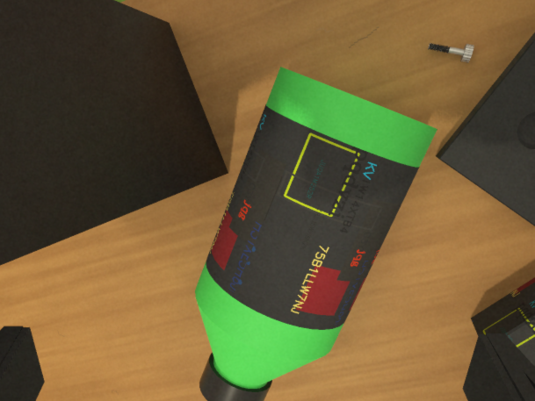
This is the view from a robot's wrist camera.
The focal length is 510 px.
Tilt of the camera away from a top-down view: 16°
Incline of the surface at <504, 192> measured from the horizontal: 0°
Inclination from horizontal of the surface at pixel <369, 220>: 44°
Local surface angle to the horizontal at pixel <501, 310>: 90°
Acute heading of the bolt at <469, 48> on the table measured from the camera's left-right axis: 13°
